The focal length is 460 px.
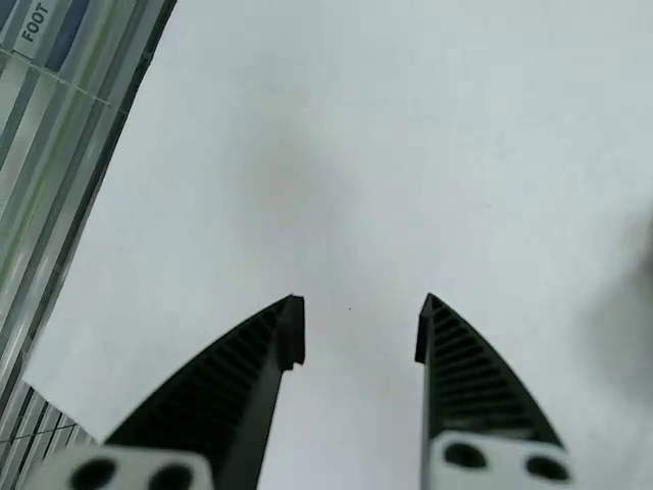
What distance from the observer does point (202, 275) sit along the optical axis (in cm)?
33.3

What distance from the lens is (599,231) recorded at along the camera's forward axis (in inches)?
9.26

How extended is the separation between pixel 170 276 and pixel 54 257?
0.480 ft

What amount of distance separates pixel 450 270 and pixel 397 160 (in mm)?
75

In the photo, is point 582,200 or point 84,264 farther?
point 84,264

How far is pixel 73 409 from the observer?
1.195ft

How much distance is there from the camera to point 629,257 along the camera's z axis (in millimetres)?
228

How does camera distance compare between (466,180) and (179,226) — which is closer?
(466,180)

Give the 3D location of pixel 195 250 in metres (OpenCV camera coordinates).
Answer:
(-0.096, 0.004, 0.340)

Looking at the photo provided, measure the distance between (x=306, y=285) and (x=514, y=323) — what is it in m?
0.126

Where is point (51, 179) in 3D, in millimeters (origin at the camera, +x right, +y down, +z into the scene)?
(-237, -57, 400)

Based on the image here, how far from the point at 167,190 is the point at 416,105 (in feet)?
0.652

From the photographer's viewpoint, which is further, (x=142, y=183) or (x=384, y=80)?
(x=142, y=183)

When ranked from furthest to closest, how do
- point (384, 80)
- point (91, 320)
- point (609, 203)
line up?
point (91, 320) → point (384, 80) → point (609, 203)

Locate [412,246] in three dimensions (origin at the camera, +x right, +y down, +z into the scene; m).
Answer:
(0.052, 0.001, 0.274)

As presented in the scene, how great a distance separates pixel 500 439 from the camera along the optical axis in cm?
7.9

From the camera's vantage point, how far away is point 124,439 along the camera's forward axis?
8.1 cm

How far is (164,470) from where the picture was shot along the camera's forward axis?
72 mm

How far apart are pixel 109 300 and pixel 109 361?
0.047 m

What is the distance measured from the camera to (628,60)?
242 millimetres

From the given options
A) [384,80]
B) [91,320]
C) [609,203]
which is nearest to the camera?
[609,203]

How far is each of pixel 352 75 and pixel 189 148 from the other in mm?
138

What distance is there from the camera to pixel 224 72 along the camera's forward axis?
1.160 ft
